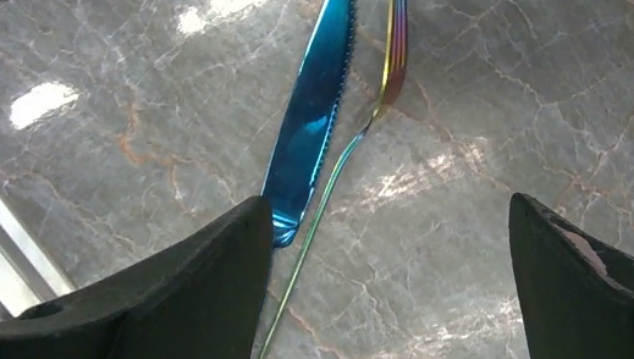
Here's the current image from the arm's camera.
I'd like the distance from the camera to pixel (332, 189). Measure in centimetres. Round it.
Roughly 22 centimetres.
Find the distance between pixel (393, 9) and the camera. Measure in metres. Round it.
Close to 0.18 metres.
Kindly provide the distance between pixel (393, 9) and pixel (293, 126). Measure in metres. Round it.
approx 0.06 metres
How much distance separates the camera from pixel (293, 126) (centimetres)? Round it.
I'd say 21 centimetres.
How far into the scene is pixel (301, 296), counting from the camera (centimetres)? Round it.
25 centimetres from the camera.
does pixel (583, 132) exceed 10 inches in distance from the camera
no
